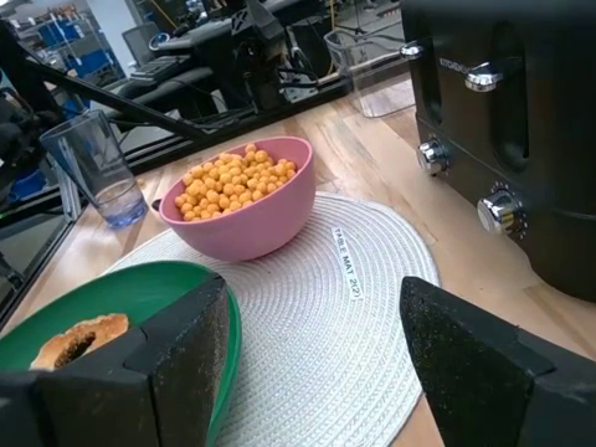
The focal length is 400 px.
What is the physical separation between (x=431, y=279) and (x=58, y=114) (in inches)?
27.85

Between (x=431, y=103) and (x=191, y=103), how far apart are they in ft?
3.400

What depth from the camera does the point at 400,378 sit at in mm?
235

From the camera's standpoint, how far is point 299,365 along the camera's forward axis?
26.4 cm

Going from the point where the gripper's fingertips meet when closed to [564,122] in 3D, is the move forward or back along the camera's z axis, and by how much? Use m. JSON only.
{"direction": "forward", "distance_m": 0.088}

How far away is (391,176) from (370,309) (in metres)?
0.192

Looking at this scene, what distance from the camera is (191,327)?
74 millimetres

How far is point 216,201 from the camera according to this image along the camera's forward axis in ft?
1.242

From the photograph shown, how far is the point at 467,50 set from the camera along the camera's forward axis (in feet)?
0.839

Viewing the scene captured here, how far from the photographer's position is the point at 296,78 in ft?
2.581

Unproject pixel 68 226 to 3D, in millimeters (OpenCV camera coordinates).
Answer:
(-380, 5, 643)

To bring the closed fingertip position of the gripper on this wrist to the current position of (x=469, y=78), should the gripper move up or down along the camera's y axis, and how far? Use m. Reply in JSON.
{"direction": "up", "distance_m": 0.101}

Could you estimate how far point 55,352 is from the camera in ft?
1.039

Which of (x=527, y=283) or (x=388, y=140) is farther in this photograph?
(x=388, y=140)

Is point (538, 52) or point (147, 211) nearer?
point (538, 52)

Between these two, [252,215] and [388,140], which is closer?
[252,215]

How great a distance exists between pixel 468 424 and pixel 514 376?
1.8cm

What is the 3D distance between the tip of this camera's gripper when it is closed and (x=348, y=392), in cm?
15.2

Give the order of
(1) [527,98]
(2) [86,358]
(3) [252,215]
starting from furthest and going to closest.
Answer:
(3) [252,215]
(1) [527,98]
(2) [86,358]

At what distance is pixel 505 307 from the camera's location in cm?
25.4

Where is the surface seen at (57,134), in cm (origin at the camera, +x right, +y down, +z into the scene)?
(-28.3, -10.4, 45.5)

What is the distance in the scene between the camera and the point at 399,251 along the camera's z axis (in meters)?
0.328

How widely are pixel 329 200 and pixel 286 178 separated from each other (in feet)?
0.201

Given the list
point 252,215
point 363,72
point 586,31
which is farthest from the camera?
point 363,72

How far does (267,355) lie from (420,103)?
25.2 cm

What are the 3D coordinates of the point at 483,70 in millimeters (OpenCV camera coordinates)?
(103, -85, 228)

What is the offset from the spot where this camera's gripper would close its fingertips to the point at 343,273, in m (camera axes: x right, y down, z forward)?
(0.031, 0.022, 0.218)
